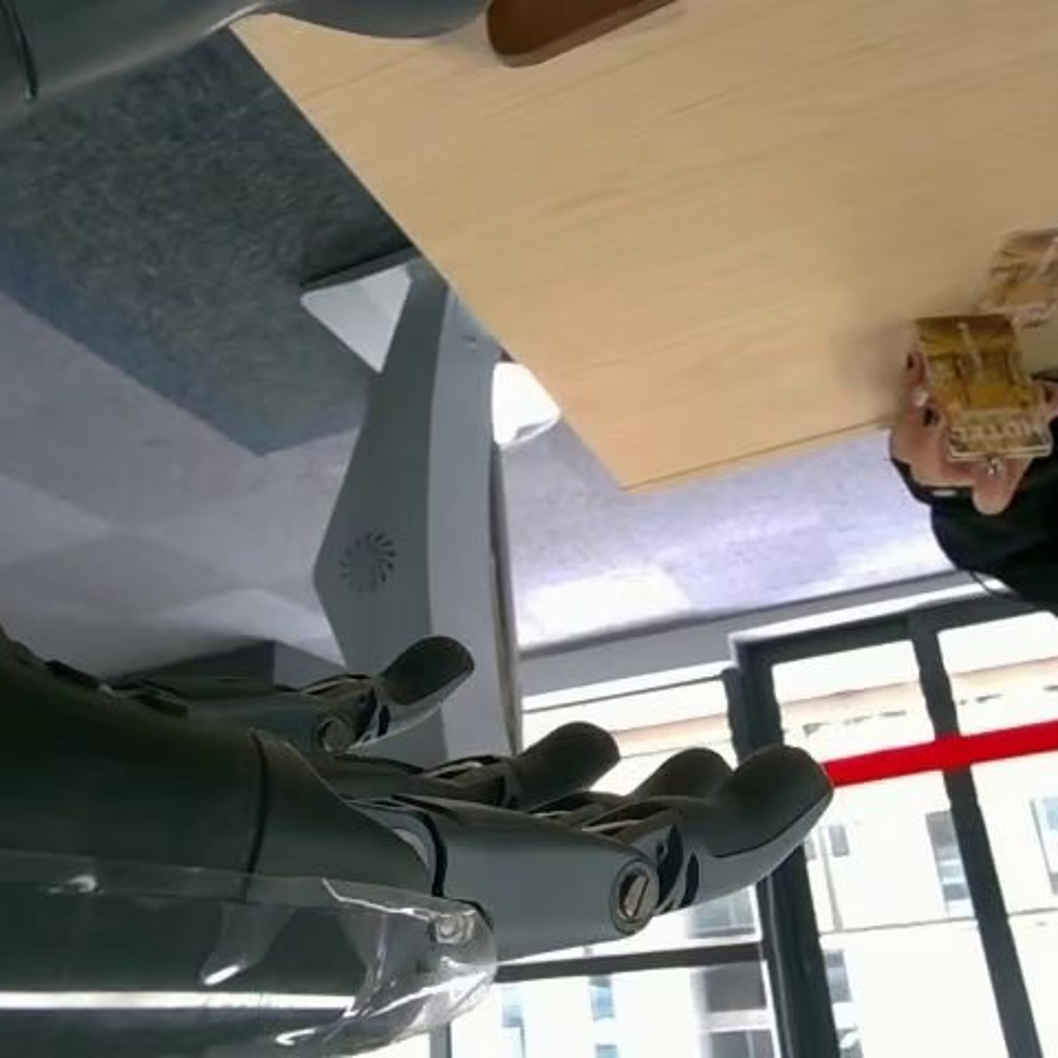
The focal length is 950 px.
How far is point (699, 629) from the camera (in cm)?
347.0
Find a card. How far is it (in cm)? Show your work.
Pixel: (988, 397)
Edge pixels: (964, 316), (1004, 456)
Apparent size = √((1004 − 964)² + (456 − 316)²) = 146 px
True size ≈ 8.2 cm
Distance = focal length × true size ÷ apparent size = 950 × 8.2 ÷ 146 = 53.4 cm
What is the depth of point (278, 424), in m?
1.950
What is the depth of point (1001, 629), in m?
3.427
